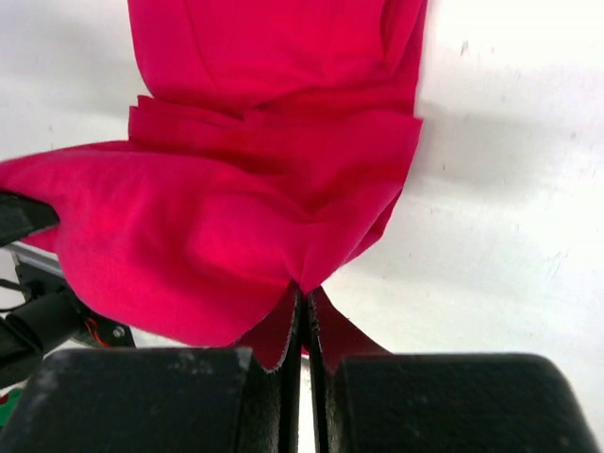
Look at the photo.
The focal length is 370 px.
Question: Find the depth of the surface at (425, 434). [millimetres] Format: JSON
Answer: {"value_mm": 29}

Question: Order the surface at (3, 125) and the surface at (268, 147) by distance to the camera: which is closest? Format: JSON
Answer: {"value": "surface at (268, 147)"}

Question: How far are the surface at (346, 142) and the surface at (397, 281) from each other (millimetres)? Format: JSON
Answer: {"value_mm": 116}

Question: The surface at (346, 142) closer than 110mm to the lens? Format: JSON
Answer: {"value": false}

